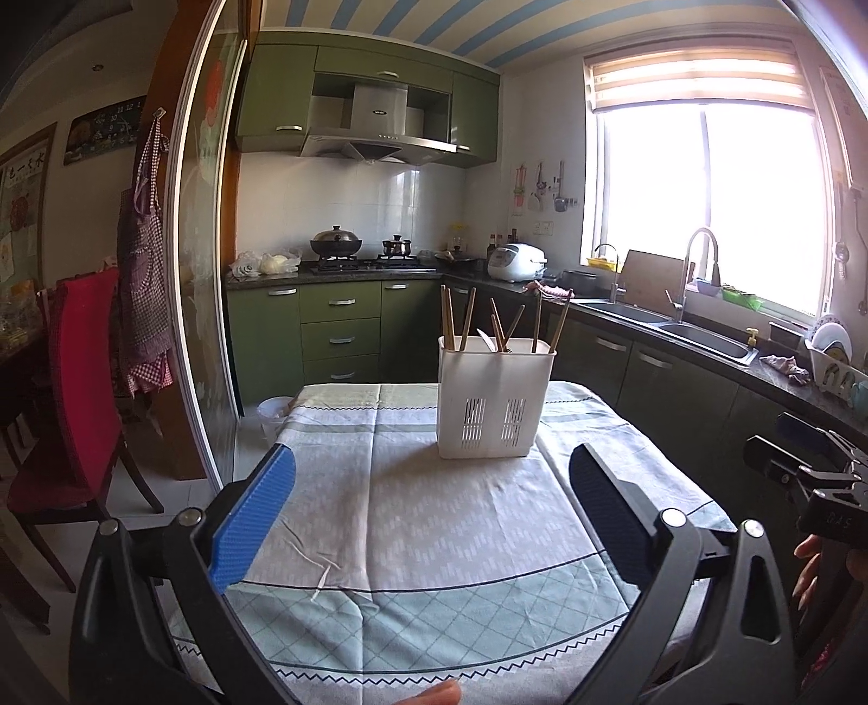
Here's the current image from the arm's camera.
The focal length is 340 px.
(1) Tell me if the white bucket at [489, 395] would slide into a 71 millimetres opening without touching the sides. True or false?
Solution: false
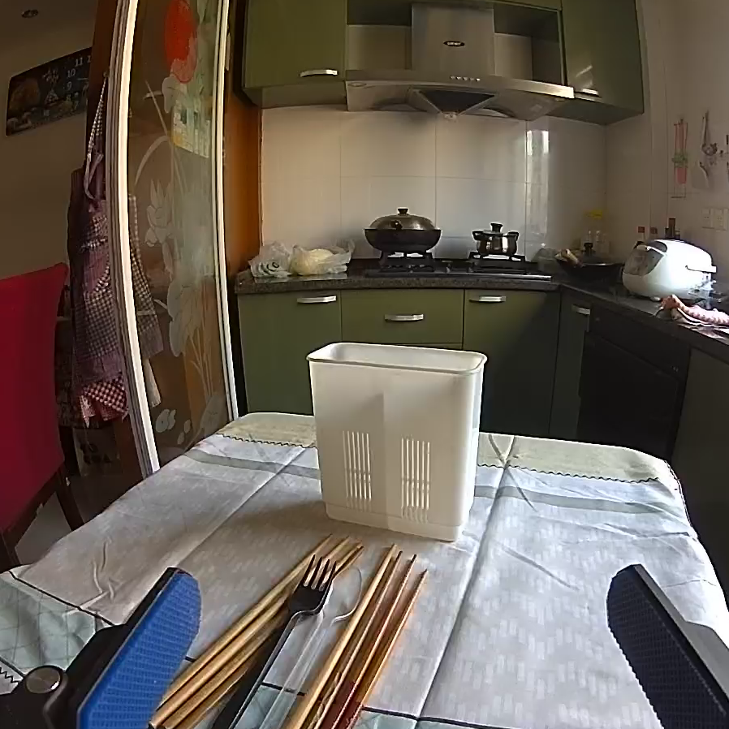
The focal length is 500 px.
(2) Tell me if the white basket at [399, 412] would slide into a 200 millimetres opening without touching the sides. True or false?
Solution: true
